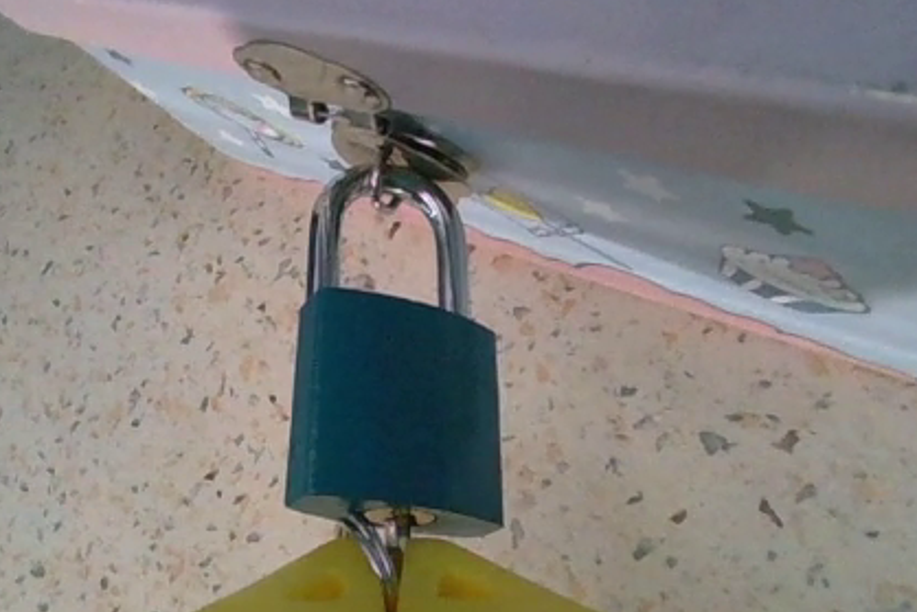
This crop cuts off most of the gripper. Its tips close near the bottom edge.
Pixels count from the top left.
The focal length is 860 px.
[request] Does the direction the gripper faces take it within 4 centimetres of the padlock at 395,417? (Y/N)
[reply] Y
